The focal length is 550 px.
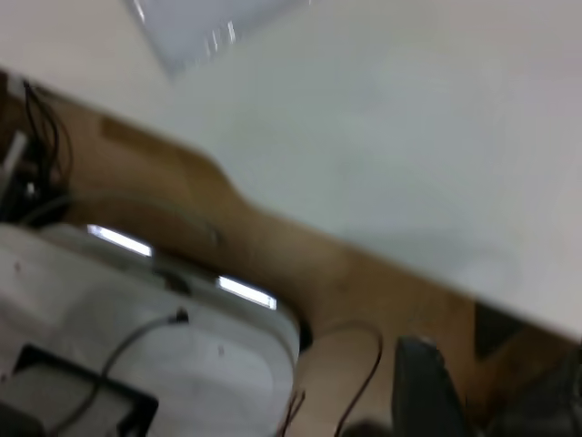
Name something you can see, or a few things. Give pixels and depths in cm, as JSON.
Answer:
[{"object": "bag", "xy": [210, 22], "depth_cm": 46.4}, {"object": "brown floor", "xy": [300, 264], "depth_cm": 109.0}]

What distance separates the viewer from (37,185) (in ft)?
3.731

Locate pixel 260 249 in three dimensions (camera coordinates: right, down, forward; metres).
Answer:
(-0.051, 0.053, 1.097)

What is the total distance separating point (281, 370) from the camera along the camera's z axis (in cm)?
71.7

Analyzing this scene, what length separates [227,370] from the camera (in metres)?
0.712

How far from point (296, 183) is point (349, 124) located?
0.066m

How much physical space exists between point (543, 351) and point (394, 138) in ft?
2.534

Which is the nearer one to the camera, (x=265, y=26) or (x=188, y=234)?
(x=265, y=26)

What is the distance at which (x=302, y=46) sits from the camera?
1.507 feet

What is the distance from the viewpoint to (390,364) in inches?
42.68

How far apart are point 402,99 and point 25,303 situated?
0.571m

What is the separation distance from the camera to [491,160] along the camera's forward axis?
1.479 ft

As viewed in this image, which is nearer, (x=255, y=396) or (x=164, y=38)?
(x=164, y=38)

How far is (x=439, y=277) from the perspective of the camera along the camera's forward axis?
455mm

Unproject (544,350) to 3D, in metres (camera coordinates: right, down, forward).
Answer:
(0.482, 0.237, 1.044)

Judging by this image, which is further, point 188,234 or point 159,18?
point 188,234

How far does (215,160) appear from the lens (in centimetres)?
46.7
